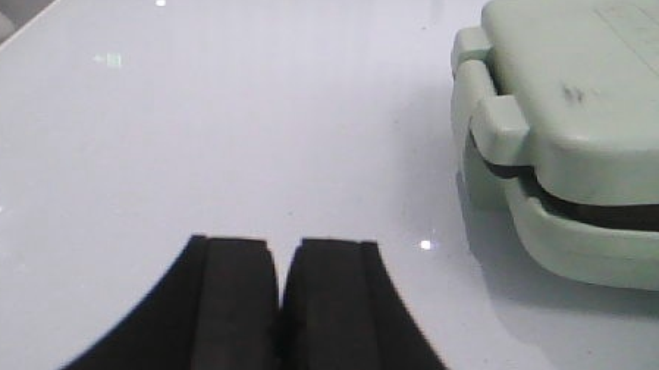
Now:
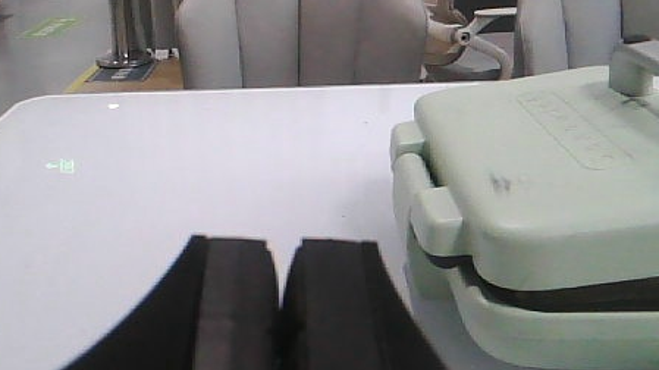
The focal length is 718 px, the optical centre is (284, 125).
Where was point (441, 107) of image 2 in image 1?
[511, 13]
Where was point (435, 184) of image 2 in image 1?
[499, 92]
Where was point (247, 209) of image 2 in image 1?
[298, 107]
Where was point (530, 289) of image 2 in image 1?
[595, 204]
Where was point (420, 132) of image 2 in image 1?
[486, 38]
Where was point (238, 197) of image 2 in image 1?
[289, 95]
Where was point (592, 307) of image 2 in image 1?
[658, 227]
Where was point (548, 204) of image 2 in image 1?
[624, 119]
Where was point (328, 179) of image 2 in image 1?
[381, 83]
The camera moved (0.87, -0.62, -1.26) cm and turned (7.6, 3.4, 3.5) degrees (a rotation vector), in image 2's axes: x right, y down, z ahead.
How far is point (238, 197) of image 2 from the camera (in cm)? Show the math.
In image 1: (289, 95)
Lens distortion: small
Corrected for the turn = (289, 95) rotated by (-7.6, -3.4, -3.5) degrees = (247, 191)
Parallax in x = 247 - 238 = 9 px, too small to triangulate
Estimated depth ≈ 63.3 cm
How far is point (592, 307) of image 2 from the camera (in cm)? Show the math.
In image 1: (658, 227)
Lens distortion: small
Corrected for the turn = (658, 227) rotated by (-7.6, -3.4, -3.5) degrees = (622, 300)
Parallax in x = 622 - 592 = 30 px
Pixels from centre = 622 - 284 = 338 px
Depth = (focal length * move right - pixels from centre * move ahead) / parallax = (718 * 0.87 - 338 * (-1.26)) / 30 = (624.66 - (-425.88)) / 30 = 1050.54 / 30 = 35.0 cm
